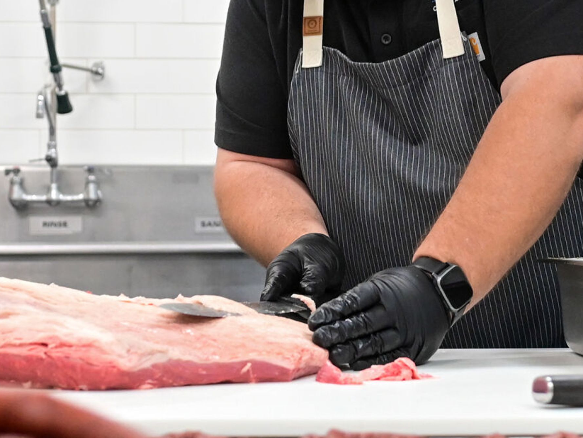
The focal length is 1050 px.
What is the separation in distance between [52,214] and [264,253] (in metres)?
1.94

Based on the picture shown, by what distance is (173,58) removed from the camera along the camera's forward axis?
412 cm

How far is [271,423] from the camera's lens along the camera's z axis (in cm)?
107

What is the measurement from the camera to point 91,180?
12.9 ft

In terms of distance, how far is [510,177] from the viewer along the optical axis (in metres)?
1.66

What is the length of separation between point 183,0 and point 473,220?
2.72 metres

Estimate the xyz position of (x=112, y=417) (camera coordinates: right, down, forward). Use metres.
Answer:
(-0.19, 0.21, 1.14)

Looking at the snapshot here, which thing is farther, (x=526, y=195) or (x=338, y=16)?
(x=338, y=16)

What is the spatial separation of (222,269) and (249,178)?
113 centimetres

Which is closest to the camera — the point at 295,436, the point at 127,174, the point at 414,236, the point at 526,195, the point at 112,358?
the point at 295,436

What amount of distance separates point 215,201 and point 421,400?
230 centimetres

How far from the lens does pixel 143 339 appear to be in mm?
1417

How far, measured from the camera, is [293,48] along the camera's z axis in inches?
87.1

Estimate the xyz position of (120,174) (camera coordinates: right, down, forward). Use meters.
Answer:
(-0.64, -0.17, 3.97)

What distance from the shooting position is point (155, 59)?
412cm

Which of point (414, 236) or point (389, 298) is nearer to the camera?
point (389, 298)

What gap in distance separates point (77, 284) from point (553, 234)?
1827mm

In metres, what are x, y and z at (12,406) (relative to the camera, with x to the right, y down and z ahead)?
(-0.17, 0.12, 0.67)

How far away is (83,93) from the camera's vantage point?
4.10 m

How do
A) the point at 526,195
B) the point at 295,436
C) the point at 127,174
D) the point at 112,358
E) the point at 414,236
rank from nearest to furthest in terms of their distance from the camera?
1. the point at 295,436
2. the point at 112,358
3. the point at 526,195
4. the point at 414,236
5. the point at 127,174

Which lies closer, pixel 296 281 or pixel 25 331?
pixel 25 331

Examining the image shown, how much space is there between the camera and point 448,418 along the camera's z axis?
107cm

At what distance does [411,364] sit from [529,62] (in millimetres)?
619
